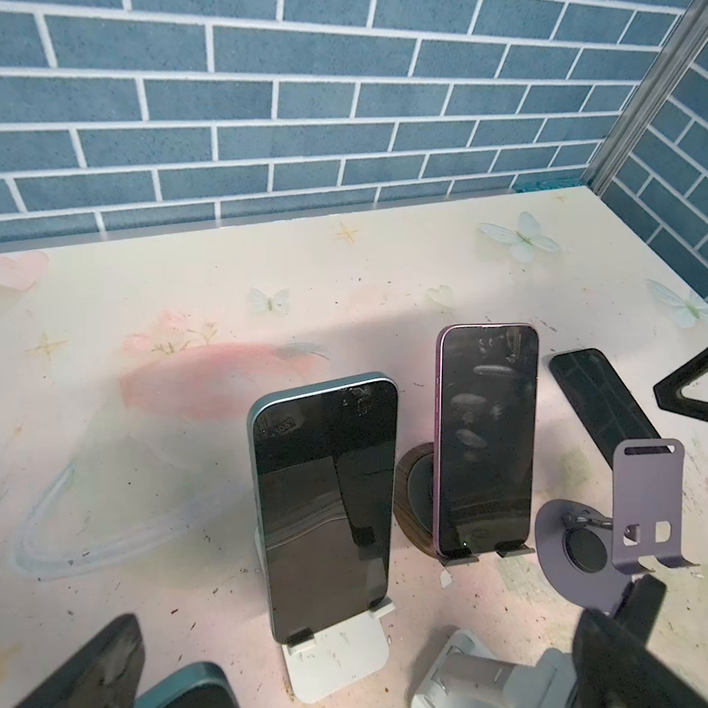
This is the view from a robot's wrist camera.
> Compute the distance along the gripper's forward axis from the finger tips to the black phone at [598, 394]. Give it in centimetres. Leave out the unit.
32.7
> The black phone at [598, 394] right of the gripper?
Yes.
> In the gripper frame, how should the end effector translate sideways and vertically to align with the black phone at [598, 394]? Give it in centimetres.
25.0 right, 13.7 down
